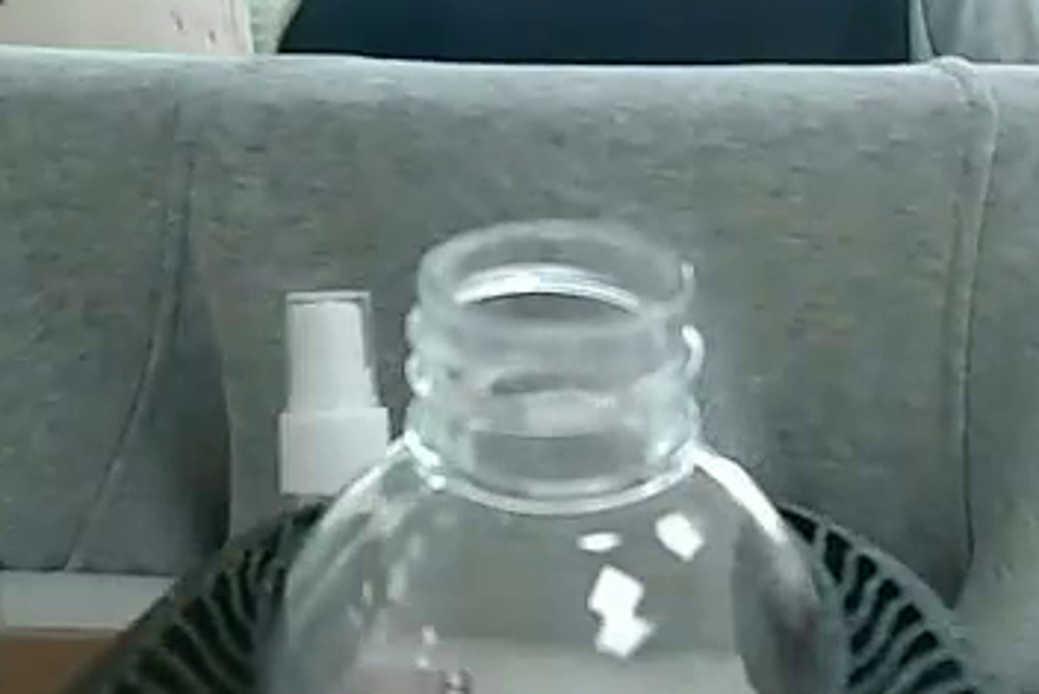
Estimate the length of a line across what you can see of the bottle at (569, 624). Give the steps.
True size ~ 4.4 cm
Endpoints: (280, 618), (811, 630)
Size in pixels = sqrt((811 - 280)**2 + (630 - 618)**2) = 531 px
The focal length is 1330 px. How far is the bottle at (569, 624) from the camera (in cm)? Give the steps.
Depth = focal length * true size / size in pixels = 1330 * 4.4 / 531 = 11.0 cm
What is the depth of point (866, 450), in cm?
45.0
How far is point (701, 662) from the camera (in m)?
0.104
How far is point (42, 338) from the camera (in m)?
0.488
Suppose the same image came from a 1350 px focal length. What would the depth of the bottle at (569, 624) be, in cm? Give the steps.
Depth = focal length * true size / size in pixels = 1350 * 4.4 / 531 = 11.2 cm
